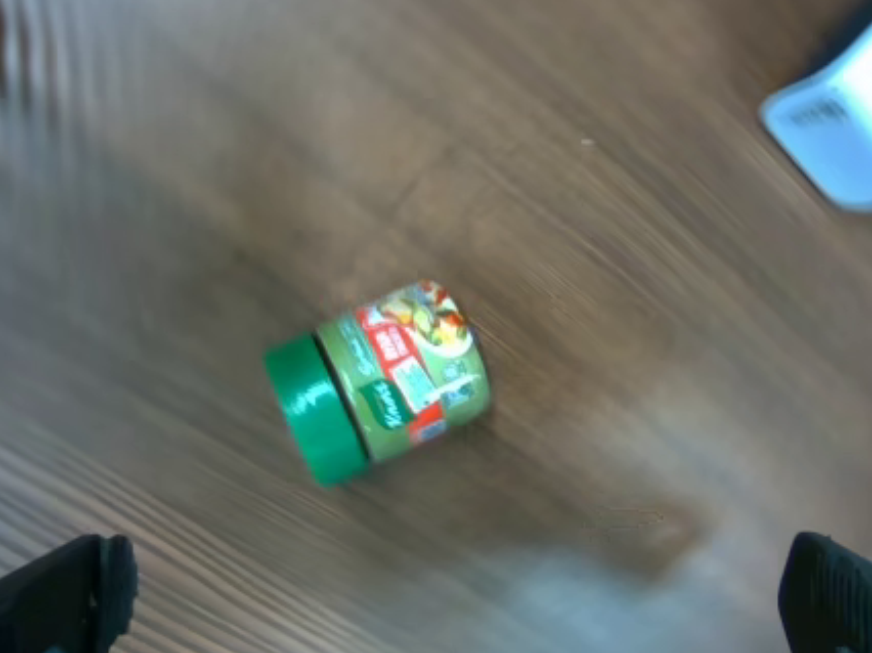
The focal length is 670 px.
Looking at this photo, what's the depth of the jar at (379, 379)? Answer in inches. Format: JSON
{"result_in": 10.4}

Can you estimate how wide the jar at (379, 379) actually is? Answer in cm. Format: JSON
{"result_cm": 8.1}

